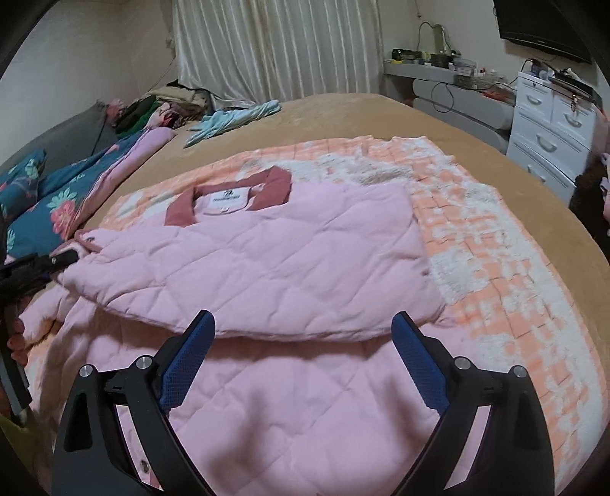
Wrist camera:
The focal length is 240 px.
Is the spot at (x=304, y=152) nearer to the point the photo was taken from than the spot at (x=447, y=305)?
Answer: no
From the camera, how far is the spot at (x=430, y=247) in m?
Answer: roughly 0.255 m
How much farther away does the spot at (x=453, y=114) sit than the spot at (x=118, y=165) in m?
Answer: roughly 0.443 m
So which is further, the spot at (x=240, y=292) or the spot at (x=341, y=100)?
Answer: the spot at (x=341, y=100)
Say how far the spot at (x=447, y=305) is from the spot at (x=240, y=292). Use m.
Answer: roughly 0.194 m
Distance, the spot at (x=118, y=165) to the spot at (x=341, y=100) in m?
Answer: roughly 1.171 m
